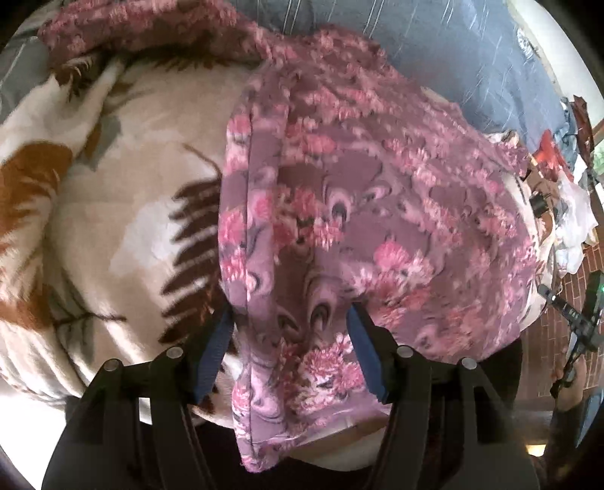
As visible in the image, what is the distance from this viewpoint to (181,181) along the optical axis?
134mm

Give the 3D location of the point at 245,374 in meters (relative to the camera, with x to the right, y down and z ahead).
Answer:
(-0.021, 0.060, 0.099)

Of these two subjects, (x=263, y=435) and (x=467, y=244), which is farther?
(x=467, y=244)

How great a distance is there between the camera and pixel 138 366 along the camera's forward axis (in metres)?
0.07

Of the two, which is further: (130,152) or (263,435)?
(130,152)

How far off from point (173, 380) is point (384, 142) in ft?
0.71

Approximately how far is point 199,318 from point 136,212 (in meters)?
0.08

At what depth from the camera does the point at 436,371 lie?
0.07m

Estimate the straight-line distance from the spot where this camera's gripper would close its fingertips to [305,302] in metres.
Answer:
0.01

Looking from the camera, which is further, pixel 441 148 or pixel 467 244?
pixel 441 148

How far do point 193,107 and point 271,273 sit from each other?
16.3 cm

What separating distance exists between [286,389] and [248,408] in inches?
0.93

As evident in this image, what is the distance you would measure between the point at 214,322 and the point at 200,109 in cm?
17.2

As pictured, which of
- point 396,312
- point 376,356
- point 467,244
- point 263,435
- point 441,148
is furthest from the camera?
point 441,148

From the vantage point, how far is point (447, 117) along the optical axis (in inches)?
12.09

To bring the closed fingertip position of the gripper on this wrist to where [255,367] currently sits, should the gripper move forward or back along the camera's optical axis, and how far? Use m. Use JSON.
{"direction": "back", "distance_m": 0.032}

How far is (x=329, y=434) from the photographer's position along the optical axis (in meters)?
0.12

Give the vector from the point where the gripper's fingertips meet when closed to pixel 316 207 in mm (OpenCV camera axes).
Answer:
(17, -60, 6)

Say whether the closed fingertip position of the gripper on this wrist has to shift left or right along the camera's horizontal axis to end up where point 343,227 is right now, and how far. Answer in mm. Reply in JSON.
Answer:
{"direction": "right", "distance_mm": 32}

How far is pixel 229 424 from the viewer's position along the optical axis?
0.347 ft

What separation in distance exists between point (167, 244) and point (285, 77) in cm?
16.9

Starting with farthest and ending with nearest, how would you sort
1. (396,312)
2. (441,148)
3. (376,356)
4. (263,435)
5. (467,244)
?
(441,148) → (467,244) → (396,312) → (263,435) → (376,356)

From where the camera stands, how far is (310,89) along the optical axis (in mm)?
190

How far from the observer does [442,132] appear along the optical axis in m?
0.25

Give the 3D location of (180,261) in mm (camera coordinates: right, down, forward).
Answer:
(-61, 7, 122)

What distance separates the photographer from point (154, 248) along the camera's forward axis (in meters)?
0.12

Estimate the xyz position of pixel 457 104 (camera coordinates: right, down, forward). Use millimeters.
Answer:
(409, -352, 374)
